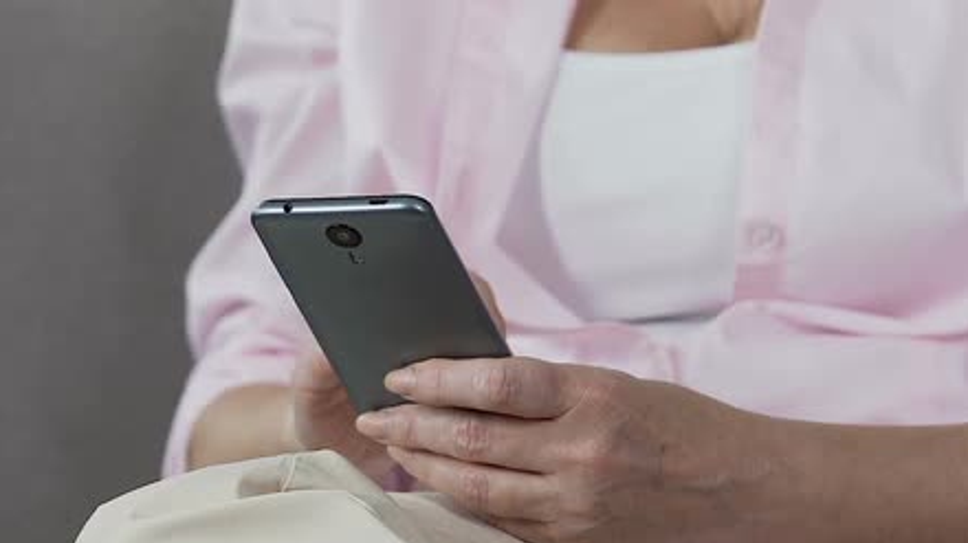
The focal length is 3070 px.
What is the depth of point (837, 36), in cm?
137.3
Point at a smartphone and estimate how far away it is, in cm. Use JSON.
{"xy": [377, 286], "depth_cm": 121.2}
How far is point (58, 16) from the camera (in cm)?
168.9
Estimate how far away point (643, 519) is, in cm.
122.1
